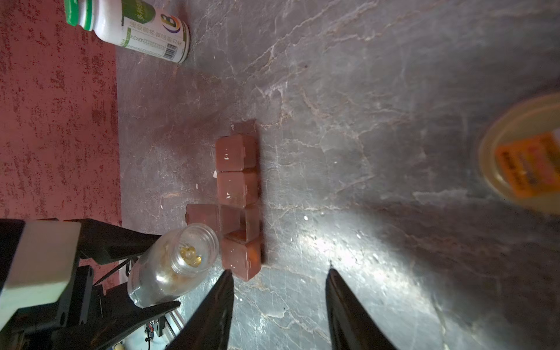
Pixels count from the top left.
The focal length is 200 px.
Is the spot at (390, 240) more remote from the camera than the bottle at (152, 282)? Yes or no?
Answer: No
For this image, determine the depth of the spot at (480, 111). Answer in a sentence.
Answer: The depth is 8.4 centimetres.
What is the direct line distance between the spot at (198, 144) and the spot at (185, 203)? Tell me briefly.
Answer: About 9.1 centimetres.
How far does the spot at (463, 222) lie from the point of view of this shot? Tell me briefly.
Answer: Maybe 9.0 centimetres.
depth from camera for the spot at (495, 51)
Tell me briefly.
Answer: Around 8.0 centimetres.
